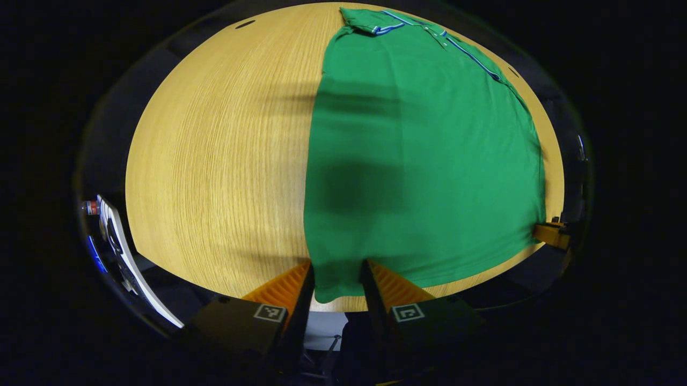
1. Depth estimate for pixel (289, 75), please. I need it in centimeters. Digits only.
12.7
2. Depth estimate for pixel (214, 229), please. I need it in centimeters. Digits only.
13.0
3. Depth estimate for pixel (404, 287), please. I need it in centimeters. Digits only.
9.1
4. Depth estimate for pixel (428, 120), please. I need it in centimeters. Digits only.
13.3
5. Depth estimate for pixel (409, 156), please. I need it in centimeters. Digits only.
13.4
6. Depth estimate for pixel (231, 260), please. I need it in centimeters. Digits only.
13.3
